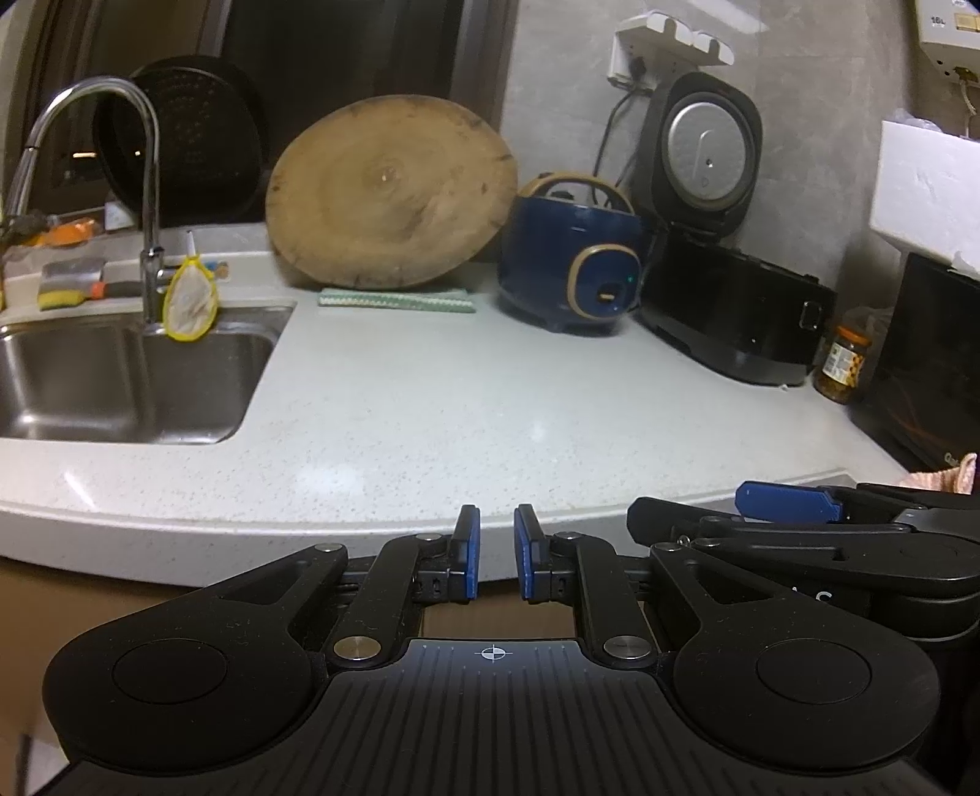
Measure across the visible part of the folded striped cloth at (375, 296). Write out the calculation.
True span ≈ 23.3 cm
Edges: (318, 294), (473, 301)
Apparent span = √((473 - 318)² + (301 - 294)²) = 155 px
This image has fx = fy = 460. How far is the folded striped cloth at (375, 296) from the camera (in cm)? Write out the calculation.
Distance from the camera = focal length × true span / apparent span = 460 × 23.3 / 155 = 69.1 cm
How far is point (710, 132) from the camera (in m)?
0.662
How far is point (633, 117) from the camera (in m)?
0.711
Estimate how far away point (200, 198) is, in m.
0.611
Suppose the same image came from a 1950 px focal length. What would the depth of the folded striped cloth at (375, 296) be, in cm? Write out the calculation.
Distance from the camera = focal length × true span / apparent span = 1950 × 23.3 / 155 = 293.1 cm
